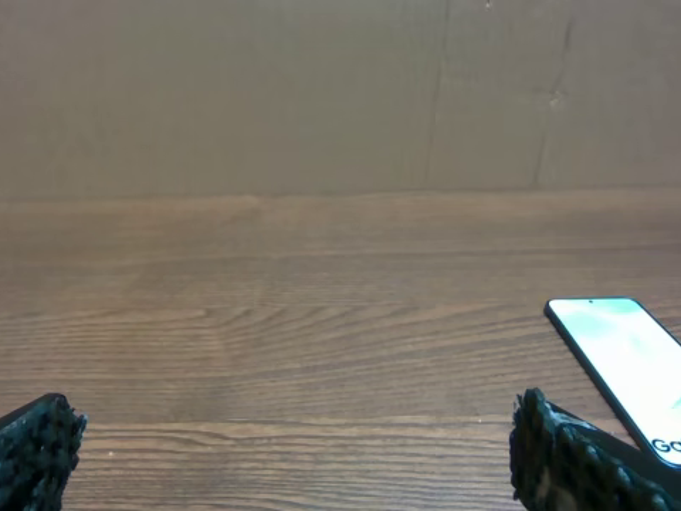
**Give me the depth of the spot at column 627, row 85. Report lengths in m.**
0.589 m

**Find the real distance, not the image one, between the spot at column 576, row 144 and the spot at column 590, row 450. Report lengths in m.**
0.628 m

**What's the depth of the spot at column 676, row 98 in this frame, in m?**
0.601 m

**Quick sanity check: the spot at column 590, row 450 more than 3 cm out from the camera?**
yes

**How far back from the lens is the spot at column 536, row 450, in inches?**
3.6 in

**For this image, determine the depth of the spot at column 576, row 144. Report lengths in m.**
0.619 m

